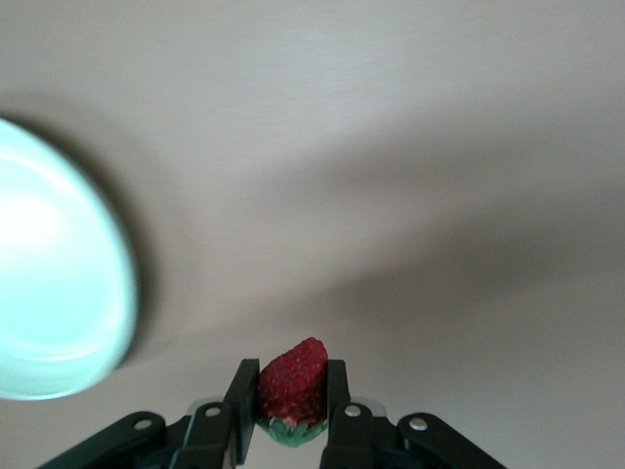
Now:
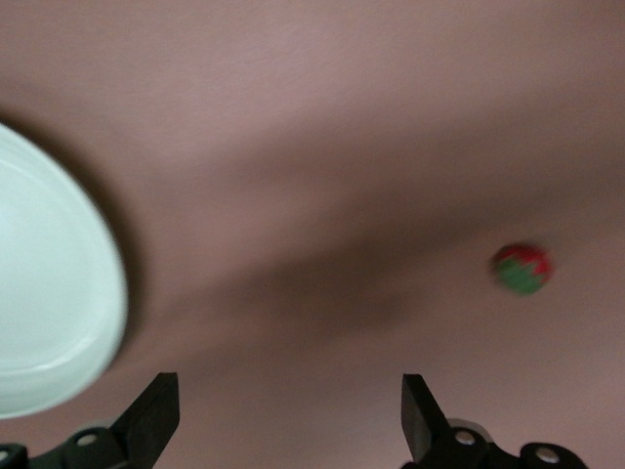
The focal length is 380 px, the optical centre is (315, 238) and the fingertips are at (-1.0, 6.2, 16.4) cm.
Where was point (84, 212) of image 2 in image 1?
[97, 212]
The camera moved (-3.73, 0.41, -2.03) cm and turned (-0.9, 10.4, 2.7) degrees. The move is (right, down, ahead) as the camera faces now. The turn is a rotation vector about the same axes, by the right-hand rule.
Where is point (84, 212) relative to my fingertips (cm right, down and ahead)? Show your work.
Match in image 1: (97, 212)
Lens distortion: small
With the camera's turn undone = (97, 212) rotated by (0.9, -10.4, -2.7) degrees = (-8, 216)
Disparity in x = -8 - 84 = -92 px
Pixels from centre = -8 - 315 = -323 px
Depth = (focal length * move right - pixels from centre * move ahead) / disparity = (380 * (-3.73) - (-323) * (-2.03)) / (-92) = (-1417.4 - 655.69) / (-92) = -2073.09 / (-92) = 22.5 cm
Right of the camera ~ -13.8 cm
Down from the camera ~ -1.6 cm
Offset = (right, down, depth) - fingertips = (-13.8, -1.6, 22.5) - (-1.0, 6.2, 16.4) = (-12.8, -7.8, 6.1) cm
If I closed now, would that point be between the fingertips? no
